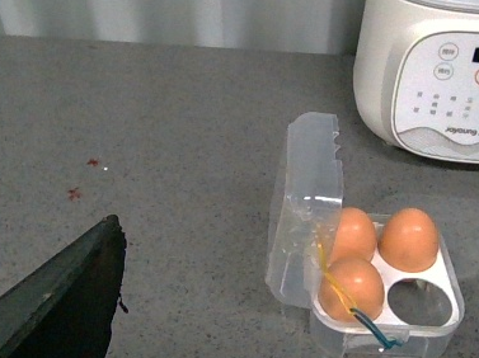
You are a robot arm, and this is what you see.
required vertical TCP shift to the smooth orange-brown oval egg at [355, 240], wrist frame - 0.171 m down
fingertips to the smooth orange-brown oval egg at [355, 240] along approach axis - 0.185 m
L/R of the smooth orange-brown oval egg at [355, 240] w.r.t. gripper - right
